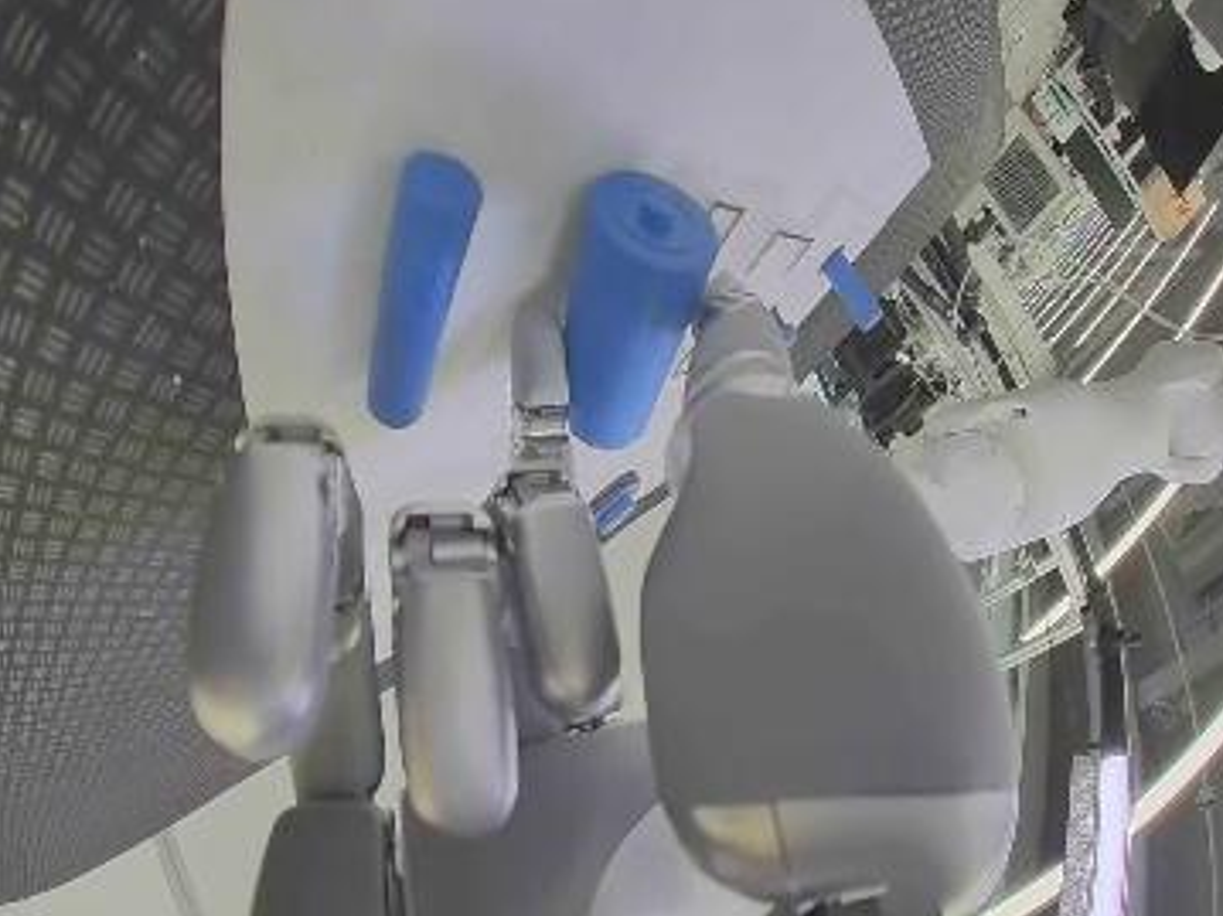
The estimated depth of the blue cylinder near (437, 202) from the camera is 6.4cm.
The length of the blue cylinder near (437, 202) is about 4.8cm.
